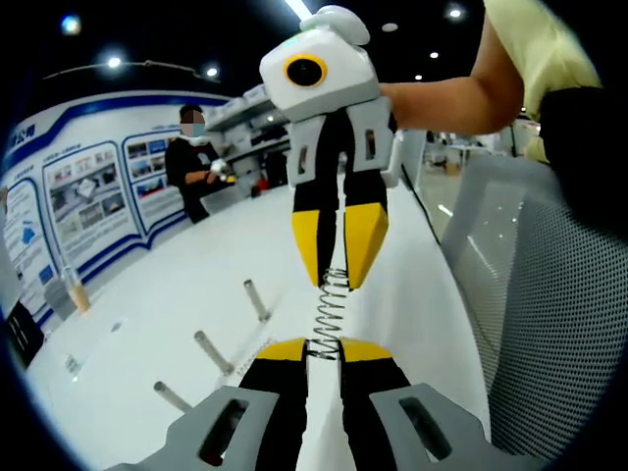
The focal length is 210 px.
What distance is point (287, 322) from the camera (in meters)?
0.240

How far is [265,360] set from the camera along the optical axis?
79 mm

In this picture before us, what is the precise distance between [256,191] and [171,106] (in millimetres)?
2024

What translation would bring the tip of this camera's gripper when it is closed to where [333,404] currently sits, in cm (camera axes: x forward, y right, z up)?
(1.6, 0.9, -7.6)

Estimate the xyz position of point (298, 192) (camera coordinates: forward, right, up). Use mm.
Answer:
(136, -13, 32)

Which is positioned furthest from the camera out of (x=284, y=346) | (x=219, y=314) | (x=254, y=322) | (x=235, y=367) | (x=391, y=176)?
(x=219, y=314)

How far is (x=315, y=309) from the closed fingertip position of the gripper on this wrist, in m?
0.139

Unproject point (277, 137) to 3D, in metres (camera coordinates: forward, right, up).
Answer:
(2.184, -0.478, 1.203)

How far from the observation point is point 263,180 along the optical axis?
2.263 metres

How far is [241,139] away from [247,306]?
8.782 ft

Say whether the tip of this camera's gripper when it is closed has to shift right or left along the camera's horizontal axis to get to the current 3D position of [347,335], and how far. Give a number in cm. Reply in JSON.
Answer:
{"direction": "right", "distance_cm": 2.8}

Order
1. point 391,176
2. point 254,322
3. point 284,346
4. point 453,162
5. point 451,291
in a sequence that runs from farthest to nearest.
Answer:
1. point 453,162
2. point 254,322
3. point 451,291
4. point 391,176
5. point 284,346

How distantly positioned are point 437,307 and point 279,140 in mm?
2408

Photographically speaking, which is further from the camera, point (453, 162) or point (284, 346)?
point (453, 162)

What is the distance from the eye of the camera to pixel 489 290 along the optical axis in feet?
0.616

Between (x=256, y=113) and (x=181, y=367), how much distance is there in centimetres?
298.4

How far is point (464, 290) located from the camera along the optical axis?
0.757 ft

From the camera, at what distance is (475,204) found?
254 mm

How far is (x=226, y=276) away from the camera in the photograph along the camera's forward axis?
0.390m

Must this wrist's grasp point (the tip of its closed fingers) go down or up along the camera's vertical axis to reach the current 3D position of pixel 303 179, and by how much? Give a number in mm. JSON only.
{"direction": "up", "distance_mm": 101}

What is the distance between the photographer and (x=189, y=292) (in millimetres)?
355

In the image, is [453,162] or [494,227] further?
[453,162]

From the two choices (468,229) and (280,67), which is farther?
(468,229)

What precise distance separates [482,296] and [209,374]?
33.6 cm

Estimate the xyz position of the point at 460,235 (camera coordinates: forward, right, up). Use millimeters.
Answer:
(280, 231, 10)

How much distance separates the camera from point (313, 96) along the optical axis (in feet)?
0.392

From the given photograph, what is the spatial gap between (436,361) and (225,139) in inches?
137.00
